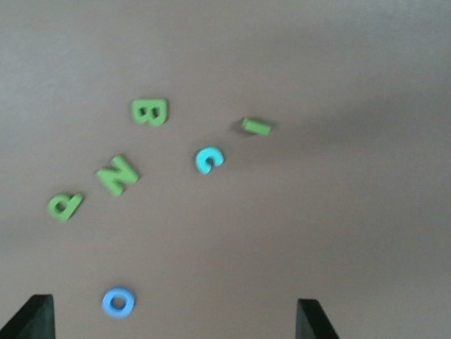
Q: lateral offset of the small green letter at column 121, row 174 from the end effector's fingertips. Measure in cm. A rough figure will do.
Left 7 cm.
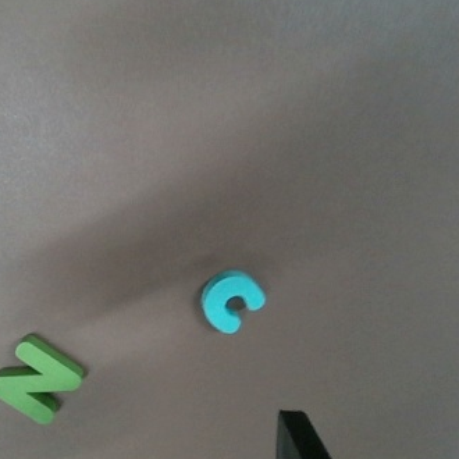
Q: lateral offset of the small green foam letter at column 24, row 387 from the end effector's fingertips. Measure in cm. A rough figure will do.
Left 5 cm.
